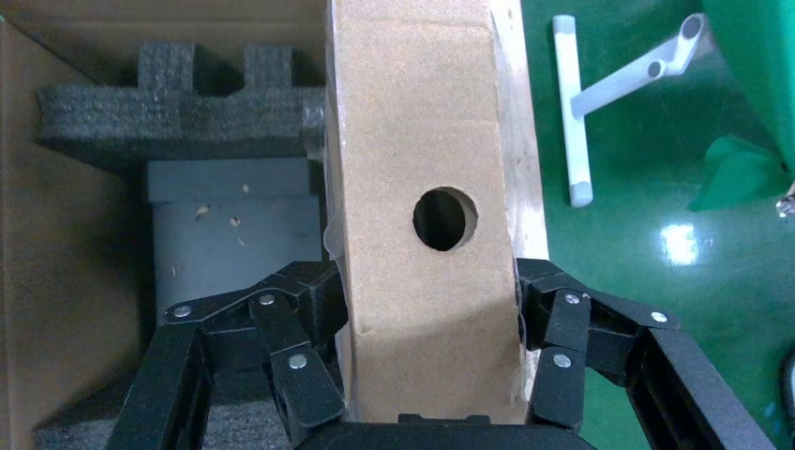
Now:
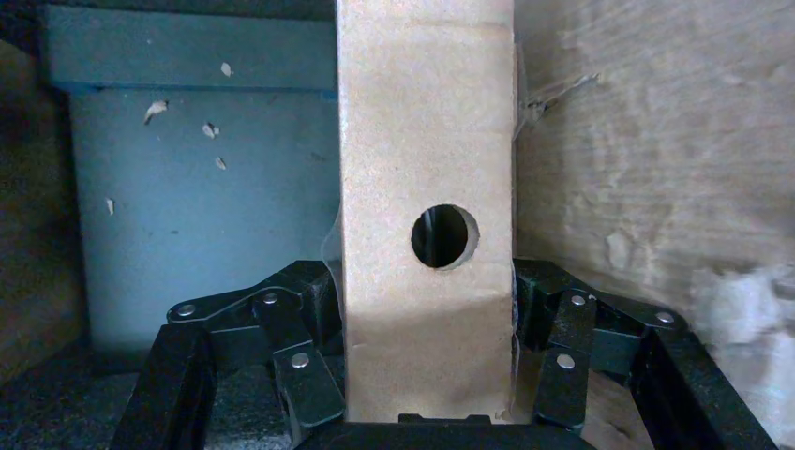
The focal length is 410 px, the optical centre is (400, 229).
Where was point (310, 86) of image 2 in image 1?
[296, 194]
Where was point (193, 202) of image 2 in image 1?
[224, 267]
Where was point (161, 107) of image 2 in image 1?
[205, 209]
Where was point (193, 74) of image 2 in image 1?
[226, 192]
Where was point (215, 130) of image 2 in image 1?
[237, 221]
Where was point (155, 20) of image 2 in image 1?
[205, 164]
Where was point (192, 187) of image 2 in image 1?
[223, 257]
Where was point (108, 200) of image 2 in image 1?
[172, 267]
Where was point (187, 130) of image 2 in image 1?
[220, 222]
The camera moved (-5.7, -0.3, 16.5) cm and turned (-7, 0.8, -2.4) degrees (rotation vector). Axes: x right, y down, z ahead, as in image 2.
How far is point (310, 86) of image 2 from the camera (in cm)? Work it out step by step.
Same point in image 1: (296, 194)
Lens distortion: small
With the camera's turn undone = (296, 194) rotated by (7, -0.8, 2.4) degrees = (291, 138)
Disparity in y = 138 - 86 = 52 px
Pixels from centre = 138 - 229 = -91 px
Depth = (focal length * move down - pixels from centre * move ahead) / disparity = (410 * (-0.3) - (-91) * 16.5) / 52 = (-123 - (-1501.5)) / 52 = 1378.5 / 52 = 26.5 cm
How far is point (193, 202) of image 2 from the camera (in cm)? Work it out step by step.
Same point in image 1: (224, 267)
Lens distortion: small
With the camera's turn undone = (224, 267) rotated by (7, -0.8, 2.4) degrees = (217, 209)
Disparity in x = 217 - 193 = 24 px
Pixels from centre = 217 - 400 = -183 px
Depth = (focal length * move right - pixels from centre * move ahead) / disparity = (410 * (-5.7) - (-183) * 16.5) / 24 = (-2337 - (-3019.5)) / 24 = 682.5 / 24 = 28.4 cm
